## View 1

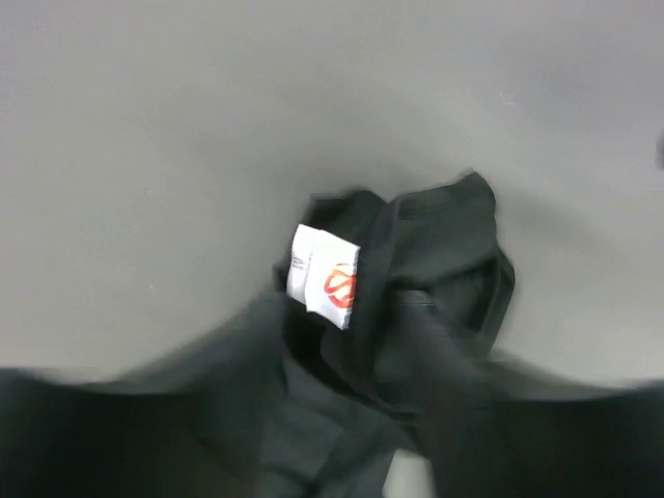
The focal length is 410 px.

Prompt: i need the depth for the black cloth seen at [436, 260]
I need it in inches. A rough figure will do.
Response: Roughly 10 inches

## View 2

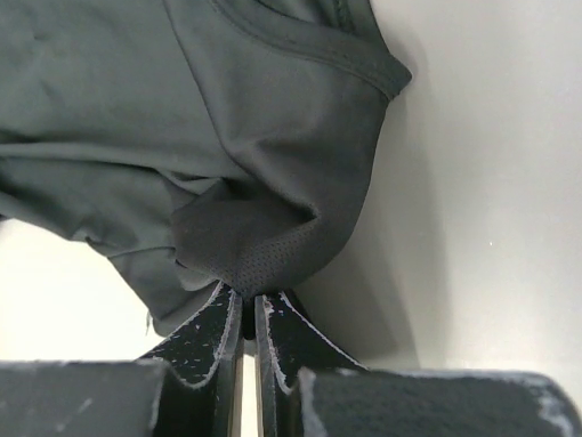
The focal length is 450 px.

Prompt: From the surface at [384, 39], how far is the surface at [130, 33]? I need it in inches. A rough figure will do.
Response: Roughly 5 inches

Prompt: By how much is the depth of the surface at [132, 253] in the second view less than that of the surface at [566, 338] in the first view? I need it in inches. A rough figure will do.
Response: 3 inches

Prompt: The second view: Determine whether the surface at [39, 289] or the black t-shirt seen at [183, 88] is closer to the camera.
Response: The black t-shirt seen at [183, 88]

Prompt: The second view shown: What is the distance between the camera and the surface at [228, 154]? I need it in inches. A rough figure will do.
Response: Roughly 8 inches

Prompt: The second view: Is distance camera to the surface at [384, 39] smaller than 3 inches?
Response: No

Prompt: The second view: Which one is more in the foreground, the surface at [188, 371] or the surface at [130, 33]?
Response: The surface at [188, 371]

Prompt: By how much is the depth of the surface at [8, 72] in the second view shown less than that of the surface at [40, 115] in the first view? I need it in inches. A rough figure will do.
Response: 2 inches

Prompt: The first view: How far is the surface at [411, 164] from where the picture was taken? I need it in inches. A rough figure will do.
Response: Roughly 13 inches

